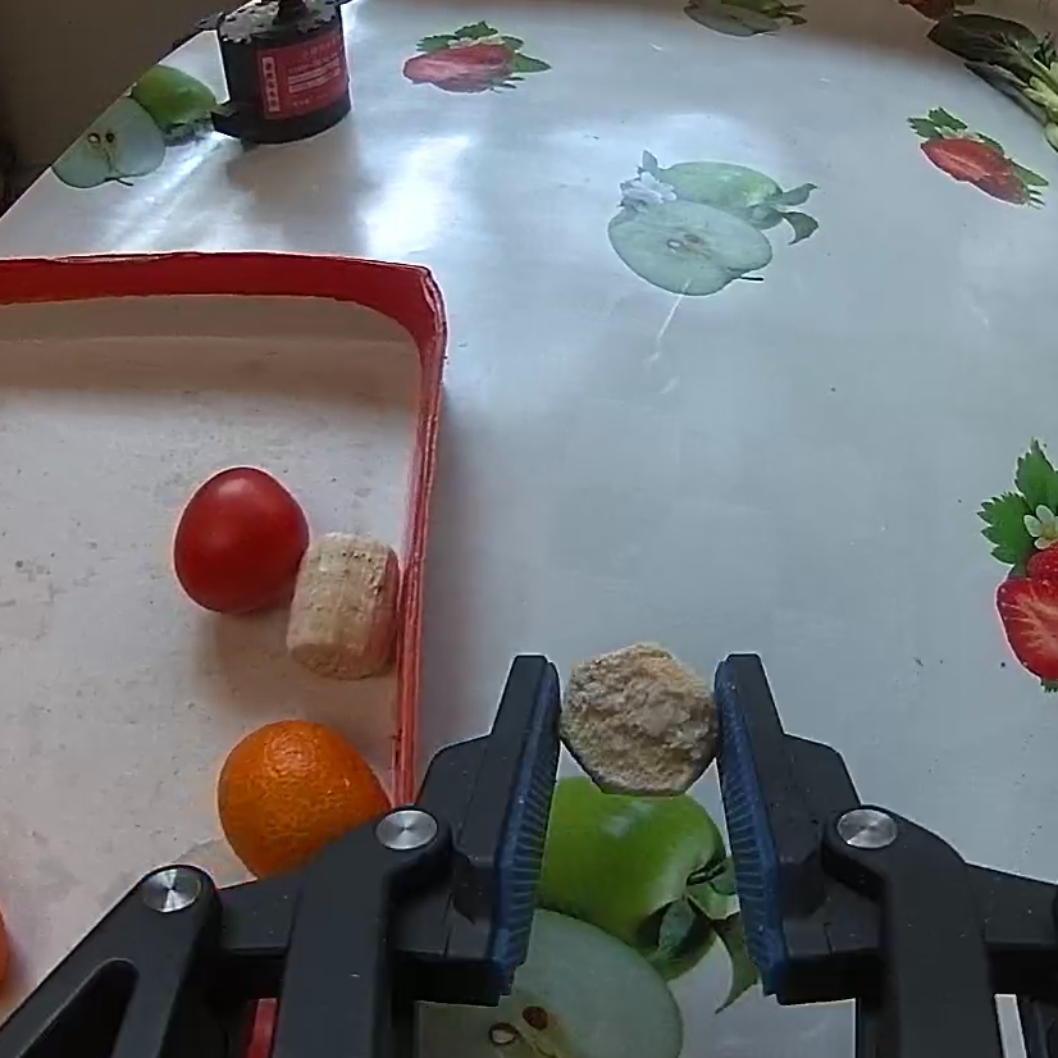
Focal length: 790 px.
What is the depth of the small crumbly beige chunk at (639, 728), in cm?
12.5
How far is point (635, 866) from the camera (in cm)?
15.9
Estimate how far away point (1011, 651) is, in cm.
20.0
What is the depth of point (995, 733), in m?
0.185
